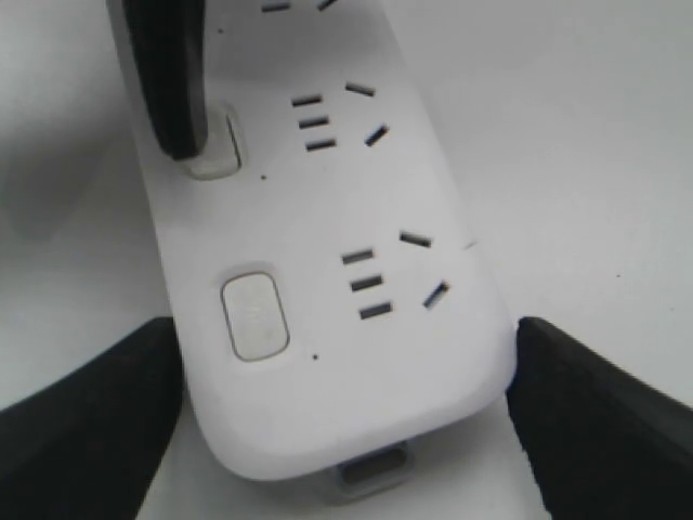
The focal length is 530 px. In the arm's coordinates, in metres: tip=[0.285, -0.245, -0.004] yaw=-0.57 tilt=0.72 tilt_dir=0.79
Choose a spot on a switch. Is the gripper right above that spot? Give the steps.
Switch: pixel (251, 298)
Going straight down, the gripper lands at: (351, 378)
Gap right in the image ≈ -0.023 m
Gap up in the image ≈ 0.012 m
Image right, in the arm's axes = (cos(yaw), sin(yaw)) = (cos(-0.57), sin(-0.57)) = (0.842, -0.540)
Image up, in the arm's axes = (-sin(yaw), cos(yaw)) = (0.540, 0.842)
Move = gap right * image right + gap up * image up = -0.023 * (0.842, -0.540) + 0.012 * (0.540, 0.842) = (-0.013, 0.023) m
Goal = tip + move = (0.285, -0.245) + (-0.013, 0.023) = (0.272, -0.222) m
Length of the move = sqrt((-0.013)^2 + 0.023^2) = 0.026 m
Lined up (within 0.02 m)? 0.026 >= 0.02, so no
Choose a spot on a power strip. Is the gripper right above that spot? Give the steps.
Power strip: pixel (344, 329)
Going straight down, the gripper lands at: (351, 378)
Gap right in the image ≈ -0.006 m
Gap up in the image ≈ 0.007 m
Image right, in the arm's axes = (cos(yaw), sin(yaw)) = (cos(-0.57), sin(-0.57)) = (0.842, -0.540)
Image up, in the arm's axes = (-sin(yaw), cos(yaw)) = (0.540, 0.842)
Move = gap right * image right + gap up * image up = -0.006 * (0.842, -0.540) + 0.007 * (0.540, 0.842) = (-0.001, 0.009) m
Goal = tip + move = (0.285, -0.245) + (-0.001, 0.009) = (0.284, -0.236) m
Length of the move = sqrt((-0.001)^2 + 0.009^2) = 0.009 m
Lined up (within 0.02 m)? 0.009 < 0.02, so yes
